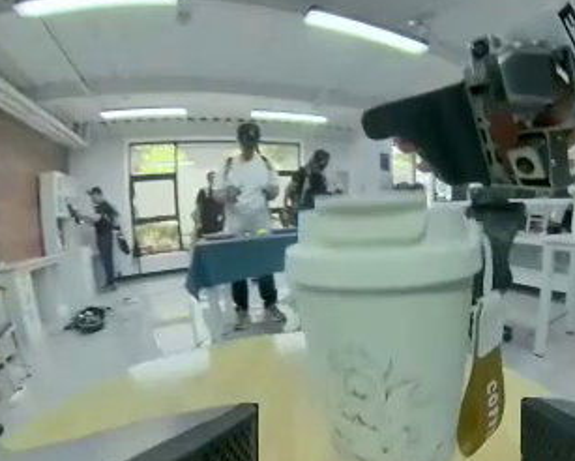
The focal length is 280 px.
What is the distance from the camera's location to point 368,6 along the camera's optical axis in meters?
2.364

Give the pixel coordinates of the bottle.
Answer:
[392,396]

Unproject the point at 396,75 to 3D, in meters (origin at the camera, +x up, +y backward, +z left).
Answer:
(2.302, -3.712, -1.407)

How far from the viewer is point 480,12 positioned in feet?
6.618

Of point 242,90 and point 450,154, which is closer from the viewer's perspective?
point 450,154

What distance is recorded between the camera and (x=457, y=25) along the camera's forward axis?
2.333 m

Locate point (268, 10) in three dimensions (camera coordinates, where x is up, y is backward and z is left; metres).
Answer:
(1.918, -2.325, 0.301)

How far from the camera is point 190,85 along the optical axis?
3.997 metres

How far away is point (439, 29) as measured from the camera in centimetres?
247.5

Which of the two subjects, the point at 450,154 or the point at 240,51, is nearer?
the point at 450,154

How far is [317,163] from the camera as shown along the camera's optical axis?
310.1 centimetres

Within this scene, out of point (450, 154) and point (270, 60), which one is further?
point (270, 60)

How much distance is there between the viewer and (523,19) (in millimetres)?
1877

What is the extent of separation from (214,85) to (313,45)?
157.4cm

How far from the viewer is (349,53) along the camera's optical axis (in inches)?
129.49

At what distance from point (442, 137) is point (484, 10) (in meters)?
3.205

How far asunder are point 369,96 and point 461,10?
2478 millimetres
